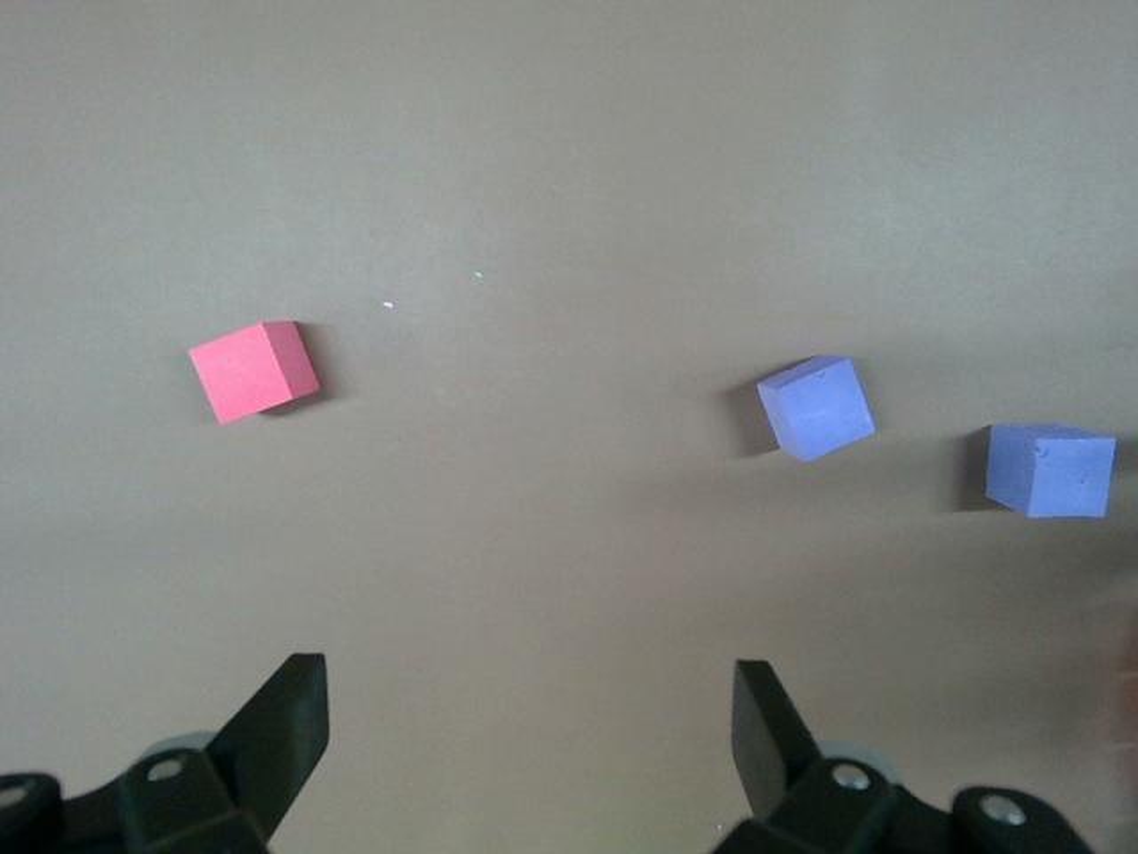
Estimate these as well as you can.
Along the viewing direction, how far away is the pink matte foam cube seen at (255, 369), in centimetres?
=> 50.5 centimetres
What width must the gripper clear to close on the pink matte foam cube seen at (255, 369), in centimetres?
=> 7.8 centimetres
